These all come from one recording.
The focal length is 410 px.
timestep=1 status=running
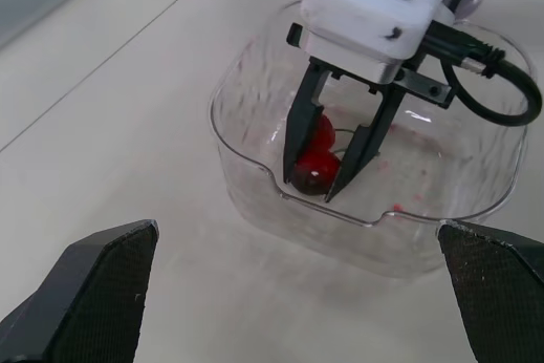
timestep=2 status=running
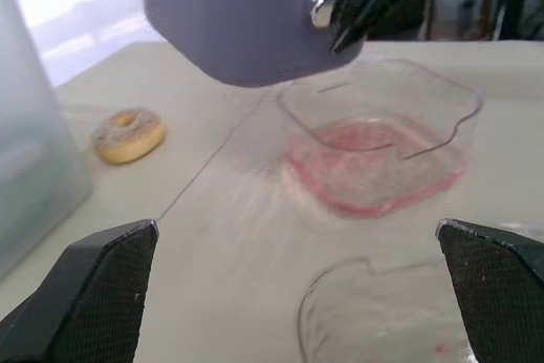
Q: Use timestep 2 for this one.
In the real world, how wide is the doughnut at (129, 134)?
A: Roughly 3.3 inches.
